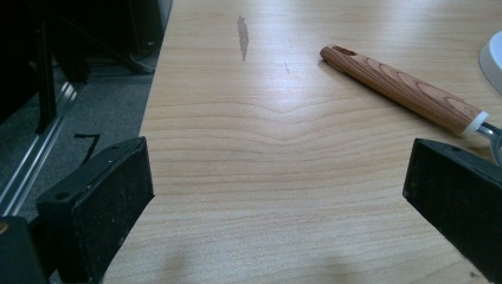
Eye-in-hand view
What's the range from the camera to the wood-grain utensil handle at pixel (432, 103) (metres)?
0.16 m

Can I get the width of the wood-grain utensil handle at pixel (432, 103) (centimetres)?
2 cm

